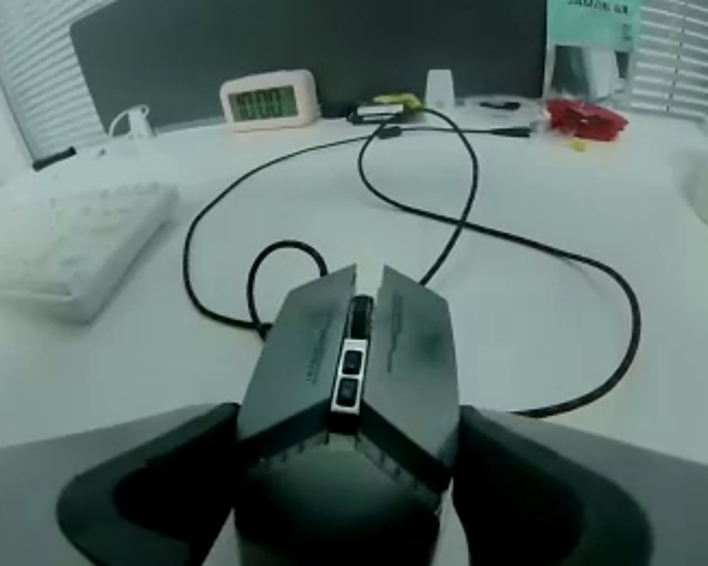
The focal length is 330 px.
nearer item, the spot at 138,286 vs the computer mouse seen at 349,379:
the computer mouse seen at 349,379
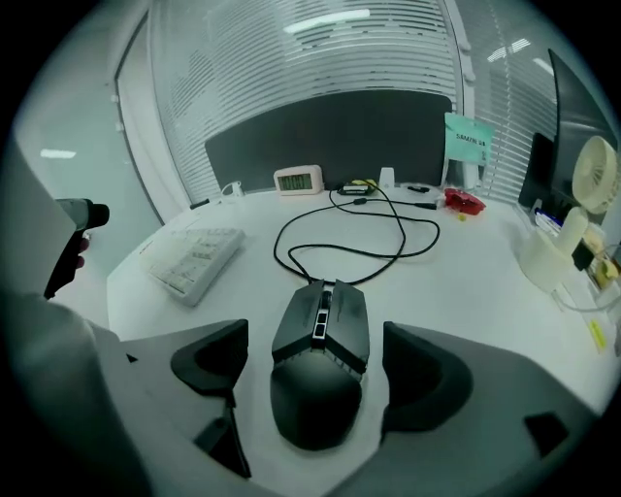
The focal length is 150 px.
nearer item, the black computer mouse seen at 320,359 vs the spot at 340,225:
the black computer mouse seen at 320,359
